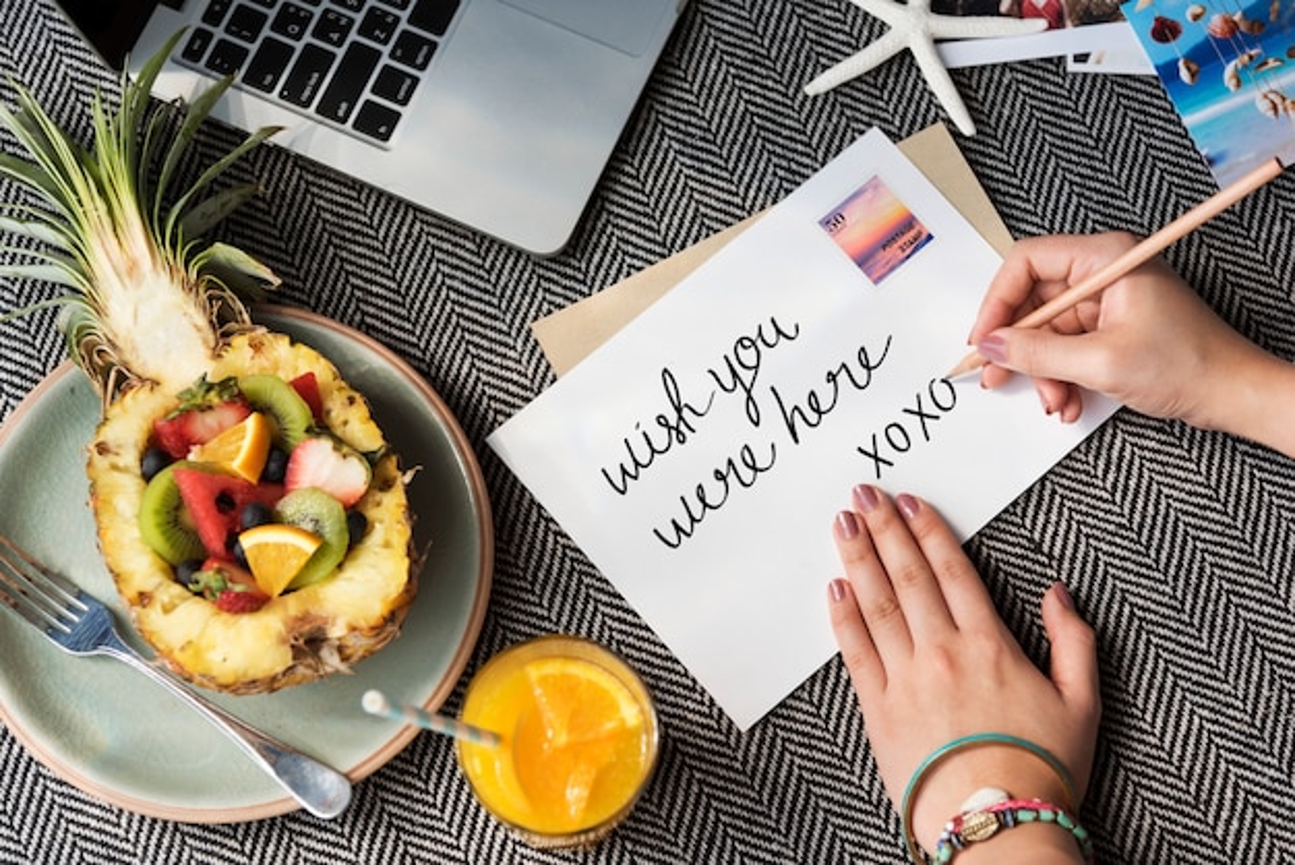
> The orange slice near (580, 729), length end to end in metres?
~0.06 meters
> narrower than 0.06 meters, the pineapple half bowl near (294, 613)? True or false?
false
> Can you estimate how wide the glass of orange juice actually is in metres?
~0.08 meters
